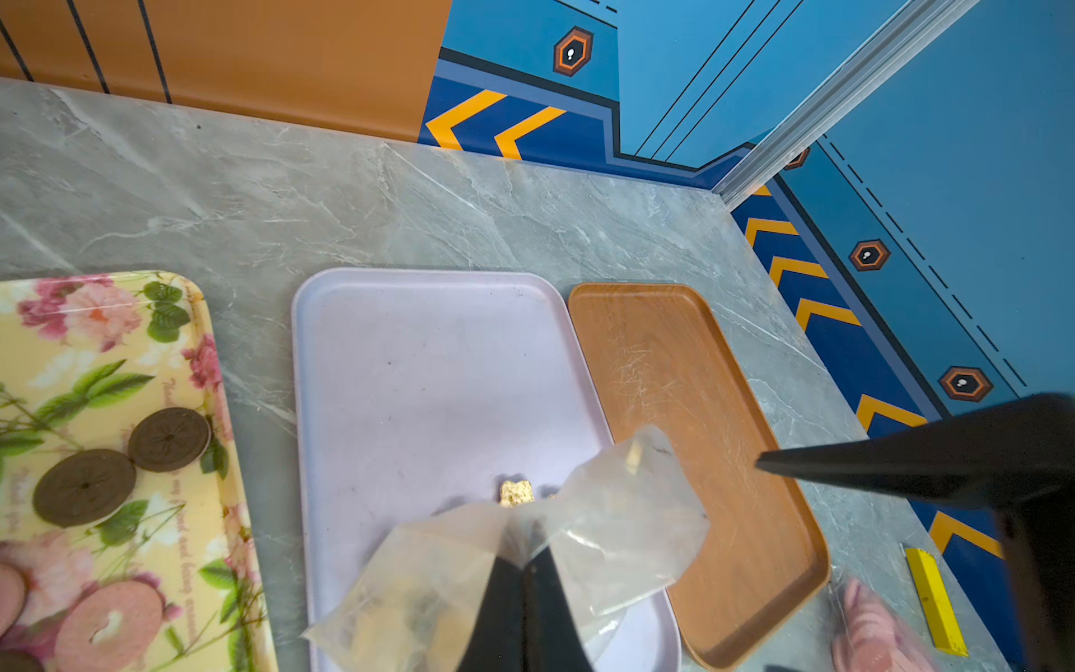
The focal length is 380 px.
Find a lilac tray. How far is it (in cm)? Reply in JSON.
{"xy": [445, 397], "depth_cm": 27.3}
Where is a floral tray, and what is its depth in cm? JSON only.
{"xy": [106, 341], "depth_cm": 20.0}
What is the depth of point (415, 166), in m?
0.37
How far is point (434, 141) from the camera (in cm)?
42.1
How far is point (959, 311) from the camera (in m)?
0.50
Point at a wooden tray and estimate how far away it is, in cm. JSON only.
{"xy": [666, 374], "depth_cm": 39.2}
